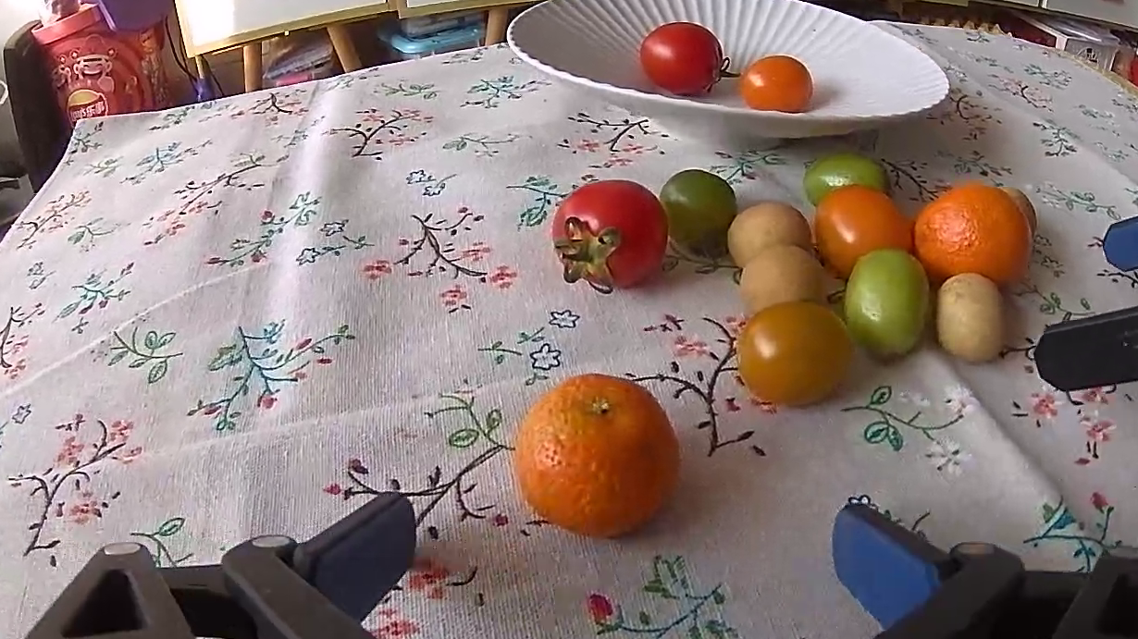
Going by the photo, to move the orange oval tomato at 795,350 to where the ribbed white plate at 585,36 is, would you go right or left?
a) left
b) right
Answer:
a) left
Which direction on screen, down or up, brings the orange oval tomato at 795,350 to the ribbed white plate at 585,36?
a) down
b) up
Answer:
b) up
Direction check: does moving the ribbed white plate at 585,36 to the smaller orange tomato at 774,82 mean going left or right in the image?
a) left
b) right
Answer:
b) right
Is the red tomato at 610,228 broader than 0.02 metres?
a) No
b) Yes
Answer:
b) Yes
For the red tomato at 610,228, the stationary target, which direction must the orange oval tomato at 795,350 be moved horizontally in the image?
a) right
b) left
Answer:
b) left
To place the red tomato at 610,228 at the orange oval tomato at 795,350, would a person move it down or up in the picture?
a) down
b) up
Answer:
a) down
